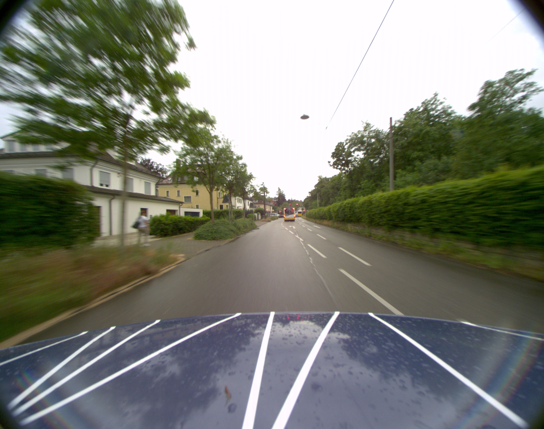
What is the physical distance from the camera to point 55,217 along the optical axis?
628cm

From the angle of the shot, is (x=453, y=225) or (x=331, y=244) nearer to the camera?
(x=453, y=225)

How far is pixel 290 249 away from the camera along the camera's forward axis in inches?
360

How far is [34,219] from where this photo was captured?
5779 mm

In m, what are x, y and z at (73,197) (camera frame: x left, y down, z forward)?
(7.53, -0.74, 7.20)

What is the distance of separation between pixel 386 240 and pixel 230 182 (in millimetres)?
14759

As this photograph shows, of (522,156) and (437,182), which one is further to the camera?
(437,182)

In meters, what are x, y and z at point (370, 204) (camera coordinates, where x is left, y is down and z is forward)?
(-6.33, -0.80, 12.46)

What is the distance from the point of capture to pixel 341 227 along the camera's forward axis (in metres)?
19.3

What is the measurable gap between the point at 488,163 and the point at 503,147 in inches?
108

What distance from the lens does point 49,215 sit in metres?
6.21

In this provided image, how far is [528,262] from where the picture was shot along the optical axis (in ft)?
15.6

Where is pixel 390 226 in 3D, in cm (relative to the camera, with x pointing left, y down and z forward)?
(-644, 53, 1043)

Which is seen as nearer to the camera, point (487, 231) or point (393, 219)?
point (487, 231)

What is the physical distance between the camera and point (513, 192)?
15.5 ft

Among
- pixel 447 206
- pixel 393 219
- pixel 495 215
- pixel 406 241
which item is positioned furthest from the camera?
pixel 393 219

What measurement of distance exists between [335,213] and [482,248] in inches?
610

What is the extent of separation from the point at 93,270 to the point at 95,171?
51.7 feet

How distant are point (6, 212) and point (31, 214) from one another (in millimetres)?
687

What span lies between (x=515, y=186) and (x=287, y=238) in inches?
400

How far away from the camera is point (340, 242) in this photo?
446 inches

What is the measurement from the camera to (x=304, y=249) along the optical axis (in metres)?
9.13

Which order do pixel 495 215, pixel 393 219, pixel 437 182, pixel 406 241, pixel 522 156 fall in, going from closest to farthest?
1. pixel 495 215
2. pixel 406 241
3. pixel 393 219
4. pixel 522 156
5. pixel 437 182
